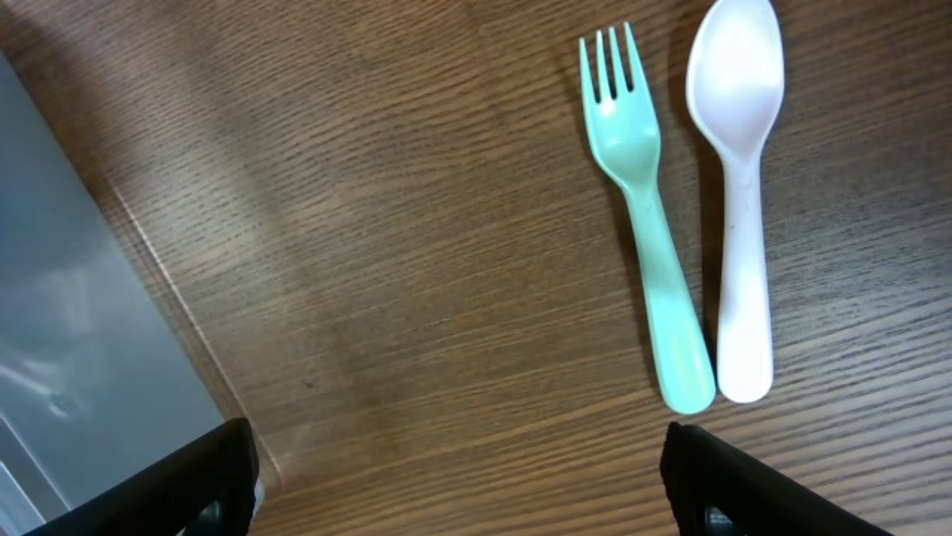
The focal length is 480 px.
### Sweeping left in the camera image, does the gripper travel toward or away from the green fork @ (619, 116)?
away from

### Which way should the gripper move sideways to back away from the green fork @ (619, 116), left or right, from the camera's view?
left

